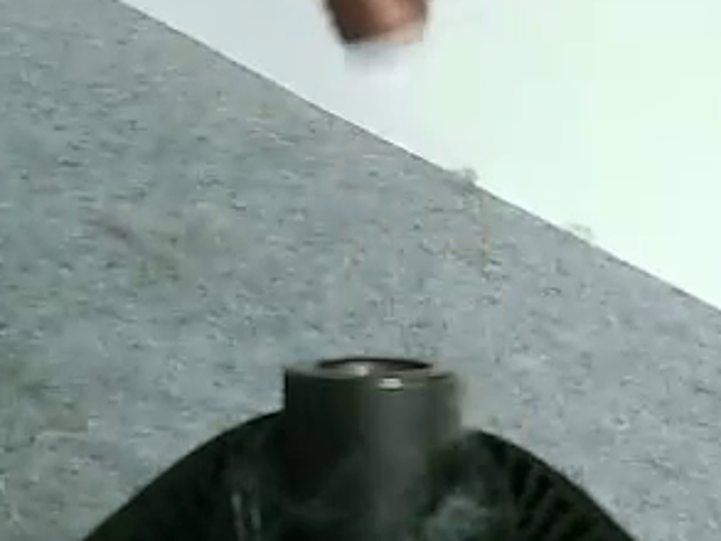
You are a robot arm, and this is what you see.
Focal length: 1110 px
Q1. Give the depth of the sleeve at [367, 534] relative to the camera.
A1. 10.7 cm.

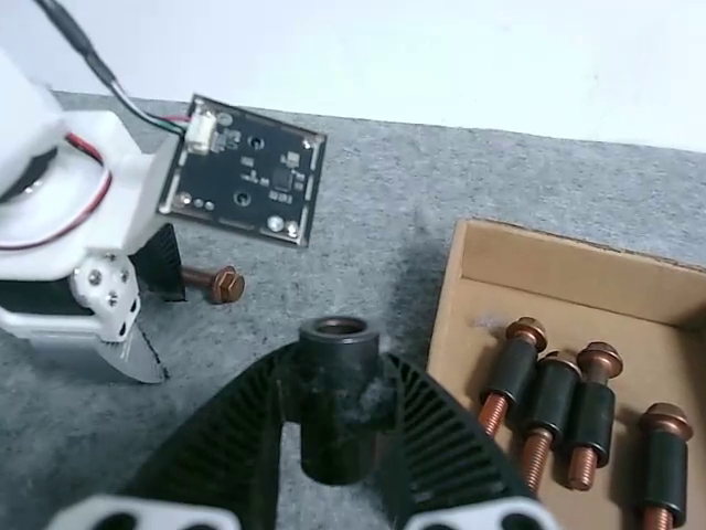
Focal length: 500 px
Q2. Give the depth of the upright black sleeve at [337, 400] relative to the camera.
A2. 10.7 cm.

